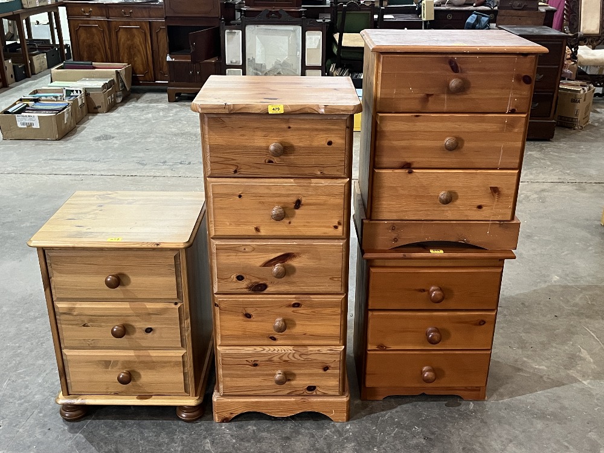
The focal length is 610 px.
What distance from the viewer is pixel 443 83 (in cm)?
183

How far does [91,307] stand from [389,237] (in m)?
1.02

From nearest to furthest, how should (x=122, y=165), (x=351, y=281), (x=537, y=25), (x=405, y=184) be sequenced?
(x=405, y=184), (x=351, y=281), (x=122, y=165), (x=537, y=25)

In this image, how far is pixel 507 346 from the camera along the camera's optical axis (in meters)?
2.62

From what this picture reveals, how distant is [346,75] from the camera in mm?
6789

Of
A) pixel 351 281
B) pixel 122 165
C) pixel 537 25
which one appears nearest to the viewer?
pixel 351 281

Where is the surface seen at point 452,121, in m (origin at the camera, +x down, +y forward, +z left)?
(-0.33, 1.88, -0.47)

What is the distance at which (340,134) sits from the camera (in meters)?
1.77

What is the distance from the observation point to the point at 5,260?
3258mm

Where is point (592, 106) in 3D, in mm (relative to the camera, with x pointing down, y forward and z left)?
(-1286, 6531, -3113)

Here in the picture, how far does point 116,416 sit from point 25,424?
0.31 m

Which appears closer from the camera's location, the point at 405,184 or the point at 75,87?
the point at 405,184

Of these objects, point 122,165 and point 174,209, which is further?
point 122,165

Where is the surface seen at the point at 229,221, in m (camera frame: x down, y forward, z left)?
(-0.02, 1.87, 0.22)

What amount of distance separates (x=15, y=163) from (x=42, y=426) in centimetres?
310

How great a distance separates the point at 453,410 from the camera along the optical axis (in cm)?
224

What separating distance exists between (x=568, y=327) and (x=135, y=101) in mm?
5268

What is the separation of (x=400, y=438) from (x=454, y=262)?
25.0 inches

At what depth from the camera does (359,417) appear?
2.21m

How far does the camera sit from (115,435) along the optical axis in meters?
2.10

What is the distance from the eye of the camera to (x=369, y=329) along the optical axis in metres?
2.15

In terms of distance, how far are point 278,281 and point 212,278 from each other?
0.69 ft

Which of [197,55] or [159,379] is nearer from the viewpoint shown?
[159,379]
